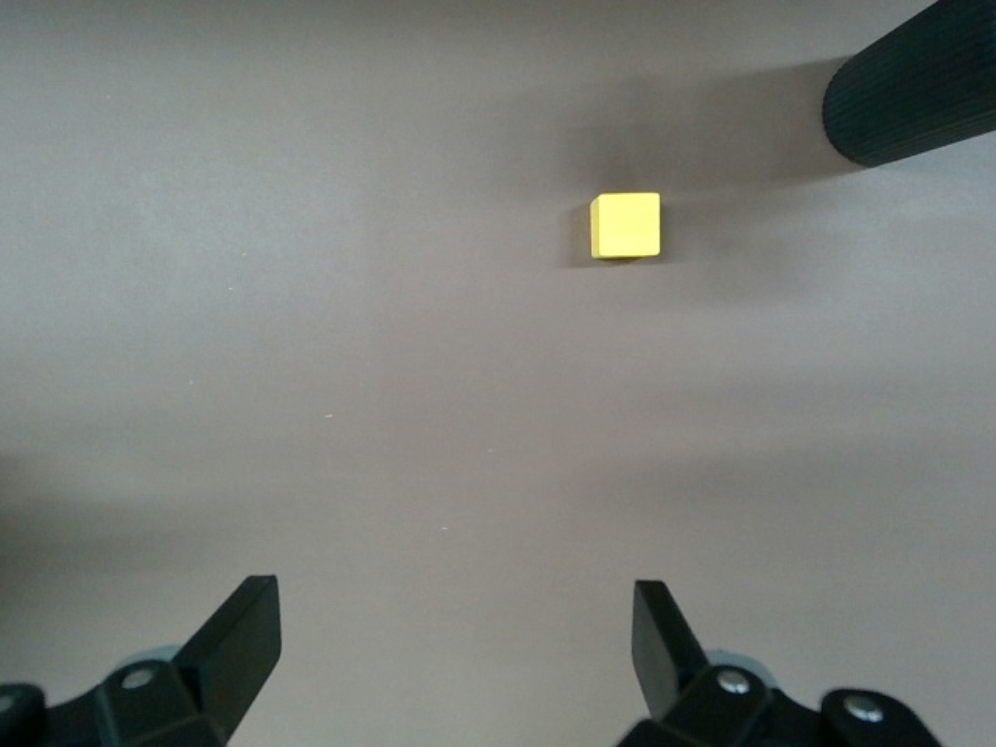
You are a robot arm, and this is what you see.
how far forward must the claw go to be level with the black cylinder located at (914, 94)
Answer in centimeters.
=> That'd be 26.0cm.
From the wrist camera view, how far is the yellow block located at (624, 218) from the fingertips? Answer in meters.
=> Around 0.385m, I'd say.
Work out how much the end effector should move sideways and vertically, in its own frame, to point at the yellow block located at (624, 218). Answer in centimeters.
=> It's 11.3cm to the right and 14.8cm up in the gripper's frame.
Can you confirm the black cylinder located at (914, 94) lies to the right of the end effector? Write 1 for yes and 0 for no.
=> 1
